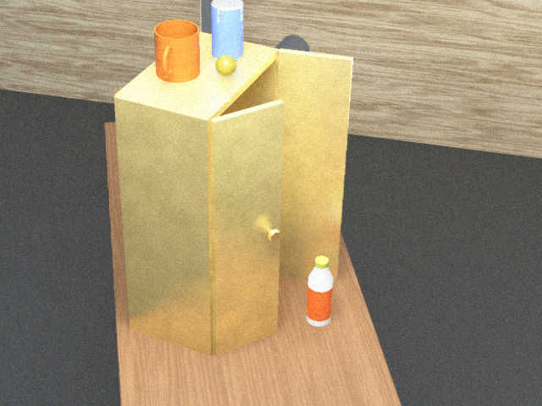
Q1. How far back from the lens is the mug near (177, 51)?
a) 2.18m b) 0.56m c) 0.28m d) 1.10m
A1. a

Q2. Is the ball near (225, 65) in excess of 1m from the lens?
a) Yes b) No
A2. a

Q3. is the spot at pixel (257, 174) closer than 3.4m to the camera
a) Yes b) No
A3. a

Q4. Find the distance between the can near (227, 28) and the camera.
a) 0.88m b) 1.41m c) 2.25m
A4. c

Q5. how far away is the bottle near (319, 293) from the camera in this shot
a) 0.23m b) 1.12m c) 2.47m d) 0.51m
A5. c

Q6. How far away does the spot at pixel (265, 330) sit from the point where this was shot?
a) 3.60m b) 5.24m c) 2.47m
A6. c

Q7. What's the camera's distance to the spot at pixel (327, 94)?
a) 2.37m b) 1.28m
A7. a

